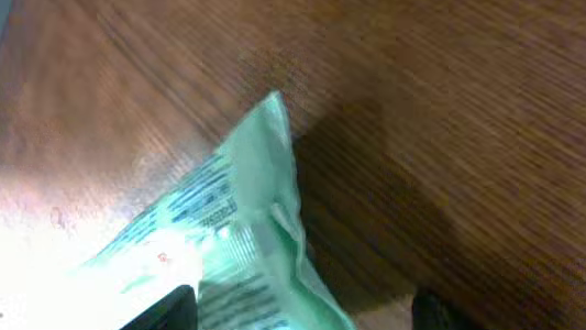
Q1. How far would I have to move to get from pixel x=255, y=21 to the packet @ x=253, y=230 in a straight line?
A) 3.7 cm
B) 7.8 cm
A1. B

Q2. the depth at the packet @ x=253, y=230?
A) 8.6 cm
B) 6.0 cm
A2. A

Q3. What's the 3D distance pixel x=509, y=155 to pixel x=117, y=308?
A) 4.2 cm
B) 8.1 cm
C) 15.4 cm
D) 29.5 cm
A3. C

